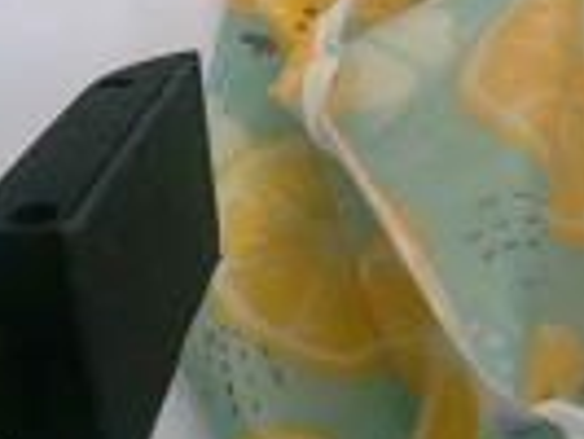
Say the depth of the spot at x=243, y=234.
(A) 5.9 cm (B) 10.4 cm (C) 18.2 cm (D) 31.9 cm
(C) 18.2 cm
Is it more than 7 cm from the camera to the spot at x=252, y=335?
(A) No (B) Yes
(B) Yes
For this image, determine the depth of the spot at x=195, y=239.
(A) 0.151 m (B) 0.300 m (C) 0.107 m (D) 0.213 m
(C) 0.107 m
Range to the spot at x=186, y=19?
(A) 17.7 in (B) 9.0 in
(B) 9.0 in
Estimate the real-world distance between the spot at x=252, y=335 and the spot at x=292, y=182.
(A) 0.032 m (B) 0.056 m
(A) 0.032 m
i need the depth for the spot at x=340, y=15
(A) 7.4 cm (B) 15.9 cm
(B) 15.9 cm
